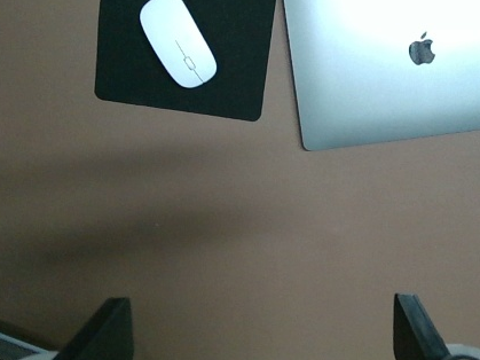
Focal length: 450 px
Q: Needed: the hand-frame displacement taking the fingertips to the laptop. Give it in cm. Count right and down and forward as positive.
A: +15.4, -13.8, +37.1
